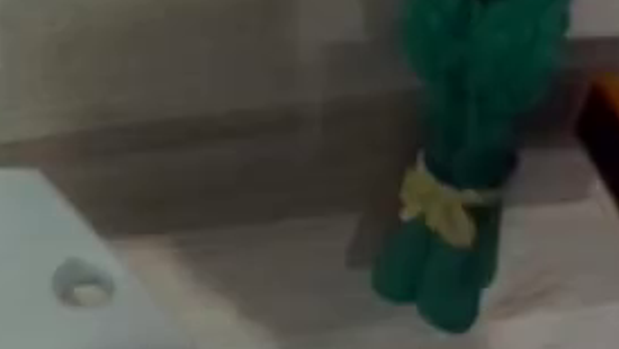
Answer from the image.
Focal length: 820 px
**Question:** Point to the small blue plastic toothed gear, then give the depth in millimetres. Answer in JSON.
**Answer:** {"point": null, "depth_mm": null}

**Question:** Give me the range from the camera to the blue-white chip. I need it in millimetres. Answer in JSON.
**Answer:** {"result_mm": null}

**Question:** Can you see the vegetable? Answer in JSON.
**Answer:** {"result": true}

**Question:** Need depth of the spot at pixel <383, 169> from the camera. I need it in millimetres. Answer in JSON.
**Answer:** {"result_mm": 194}

